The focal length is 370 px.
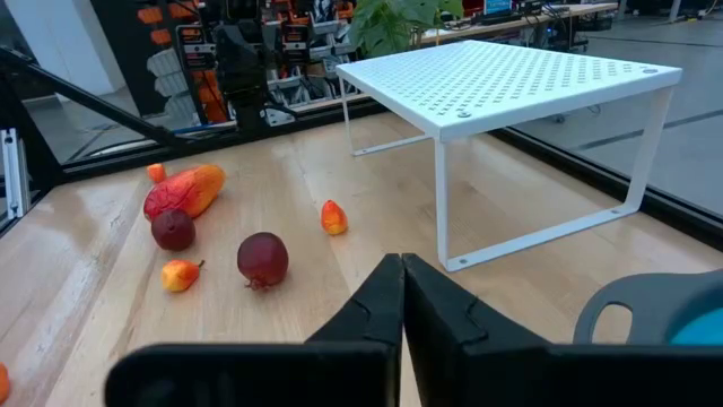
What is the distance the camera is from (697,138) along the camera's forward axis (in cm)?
214.7

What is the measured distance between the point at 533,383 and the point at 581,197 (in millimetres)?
402

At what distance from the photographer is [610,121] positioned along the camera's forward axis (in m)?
2.416

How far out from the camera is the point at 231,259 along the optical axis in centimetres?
36.5

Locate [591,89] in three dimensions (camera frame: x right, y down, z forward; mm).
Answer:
(177, -90, 280)

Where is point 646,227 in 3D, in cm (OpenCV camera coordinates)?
(25.7, 2.0, 32.8)

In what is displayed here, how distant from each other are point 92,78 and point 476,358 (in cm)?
535.8

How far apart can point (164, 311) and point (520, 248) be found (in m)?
0.318

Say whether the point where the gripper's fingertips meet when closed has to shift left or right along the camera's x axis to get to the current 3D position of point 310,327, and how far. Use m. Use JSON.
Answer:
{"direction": "left", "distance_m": 0.051}

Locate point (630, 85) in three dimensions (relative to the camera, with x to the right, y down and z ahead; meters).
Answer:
(0.212, -0.096, 0.286)

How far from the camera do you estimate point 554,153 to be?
44.7 centimetres

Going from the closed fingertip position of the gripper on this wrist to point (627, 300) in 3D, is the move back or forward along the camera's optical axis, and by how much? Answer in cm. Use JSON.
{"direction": "forward", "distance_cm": 6.5}

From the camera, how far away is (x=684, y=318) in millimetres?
160

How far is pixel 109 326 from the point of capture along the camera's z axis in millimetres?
308

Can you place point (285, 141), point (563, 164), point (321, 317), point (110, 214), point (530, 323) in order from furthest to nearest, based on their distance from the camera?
1. point (285, 141)
2. point (110, 214)
3. point (563, 164)
4. point (321, 317)
5. point (530, 323)

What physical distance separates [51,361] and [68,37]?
5.077 m

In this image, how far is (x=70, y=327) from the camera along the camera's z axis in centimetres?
31.3

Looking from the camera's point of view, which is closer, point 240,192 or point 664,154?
point 240,192

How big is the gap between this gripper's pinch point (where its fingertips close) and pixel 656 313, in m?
0.138

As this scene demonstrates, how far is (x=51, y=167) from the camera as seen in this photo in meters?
0.627

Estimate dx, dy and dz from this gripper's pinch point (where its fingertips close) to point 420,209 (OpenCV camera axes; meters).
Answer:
(0.052, -0.015, 0.289)

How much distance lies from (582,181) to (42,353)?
21.25 inches

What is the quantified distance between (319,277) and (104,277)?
224 mm

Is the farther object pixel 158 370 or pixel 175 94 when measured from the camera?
pixel 175 94

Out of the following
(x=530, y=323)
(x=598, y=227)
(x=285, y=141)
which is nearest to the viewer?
(x=530, y=323)

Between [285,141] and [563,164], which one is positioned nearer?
[563,164]

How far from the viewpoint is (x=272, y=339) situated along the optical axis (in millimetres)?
277
